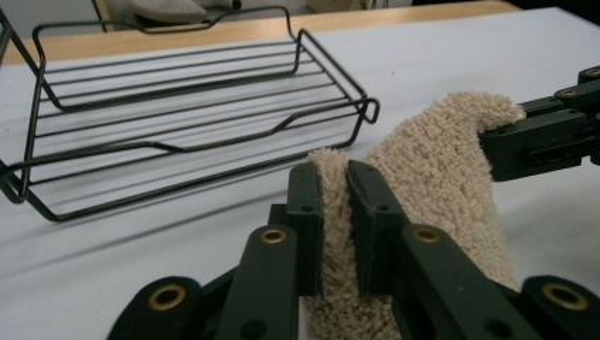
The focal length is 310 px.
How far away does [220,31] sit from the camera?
14.33 inches

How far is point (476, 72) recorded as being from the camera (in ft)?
1.111

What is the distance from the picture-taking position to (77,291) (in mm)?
146

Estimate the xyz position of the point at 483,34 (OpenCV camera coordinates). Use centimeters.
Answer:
(25.3, -18.5, 41.6)

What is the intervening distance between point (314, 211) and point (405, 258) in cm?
2.4

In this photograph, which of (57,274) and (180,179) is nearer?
(57,274)

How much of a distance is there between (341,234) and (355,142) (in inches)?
6.31

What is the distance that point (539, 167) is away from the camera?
0.425 ft

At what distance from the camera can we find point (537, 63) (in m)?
0.373

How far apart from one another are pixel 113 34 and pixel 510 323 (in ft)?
1.383

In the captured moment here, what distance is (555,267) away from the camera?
0.183 meters

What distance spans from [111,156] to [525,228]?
0.279m

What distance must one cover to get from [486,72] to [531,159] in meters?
0.261

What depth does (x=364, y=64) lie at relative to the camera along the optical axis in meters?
0.325

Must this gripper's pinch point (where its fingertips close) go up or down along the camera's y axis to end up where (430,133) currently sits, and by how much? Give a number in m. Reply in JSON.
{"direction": "up", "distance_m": 0.019}

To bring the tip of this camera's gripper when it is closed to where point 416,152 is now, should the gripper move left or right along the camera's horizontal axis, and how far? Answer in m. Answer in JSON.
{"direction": "right", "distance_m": 0.030}

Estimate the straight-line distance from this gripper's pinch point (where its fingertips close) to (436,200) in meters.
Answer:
0.037

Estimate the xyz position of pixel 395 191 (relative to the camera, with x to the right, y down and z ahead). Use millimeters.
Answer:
(31, 7, 100)

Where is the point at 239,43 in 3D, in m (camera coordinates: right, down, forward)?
(-0.064, -0.136, 0.329)

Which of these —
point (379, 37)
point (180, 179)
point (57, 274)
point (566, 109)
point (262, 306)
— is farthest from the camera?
point (379, 37)

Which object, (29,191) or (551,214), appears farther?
(551,214)

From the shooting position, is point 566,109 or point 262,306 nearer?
point 262,306

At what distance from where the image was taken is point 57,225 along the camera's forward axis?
16.7 centimetres

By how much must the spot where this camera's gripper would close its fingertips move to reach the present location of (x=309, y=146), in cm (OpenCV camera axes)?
(-0.3, -2.4, 11.8)

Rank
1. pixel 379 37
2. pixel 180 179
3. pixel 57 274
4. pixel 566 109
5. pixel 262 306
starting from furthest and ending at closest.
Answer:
1. pixel 379 37
2. pixel 180 179
3. pixel 57 274
4. pixel 566 109
5. pixel 262 306

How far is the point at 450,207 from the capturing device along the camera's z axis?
0.320ft

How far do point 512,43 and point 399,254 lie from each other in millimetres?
467
